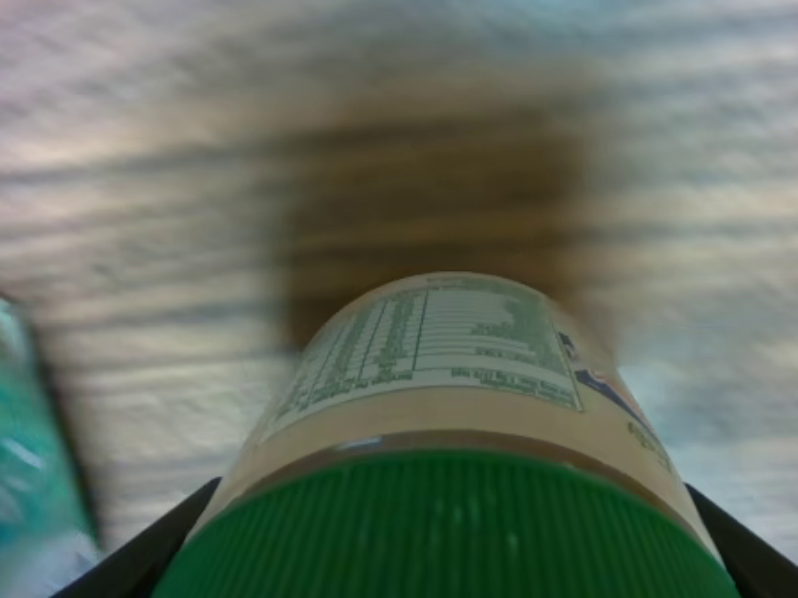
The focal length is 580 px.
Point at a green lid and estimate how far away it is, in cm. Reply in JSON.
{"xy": [418, 534], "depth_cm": 5.0}
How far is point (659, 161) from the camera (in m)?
0.105
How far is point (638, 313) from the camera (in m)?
0.115
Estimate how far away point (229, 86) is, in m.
0.102
